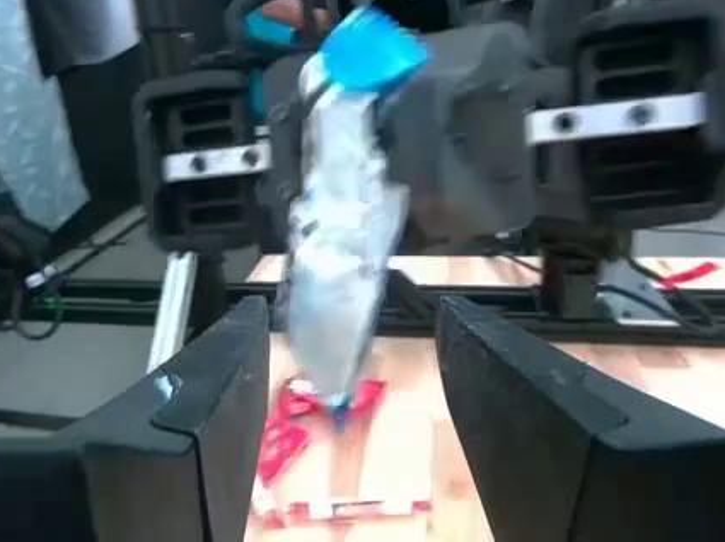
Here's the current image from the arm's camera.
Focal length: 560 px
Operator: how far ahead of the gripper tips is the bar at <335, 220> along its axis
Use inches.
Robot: 0.2 inches
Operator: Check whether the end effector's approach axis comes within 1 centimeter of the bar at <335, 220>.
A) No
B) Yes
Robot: A
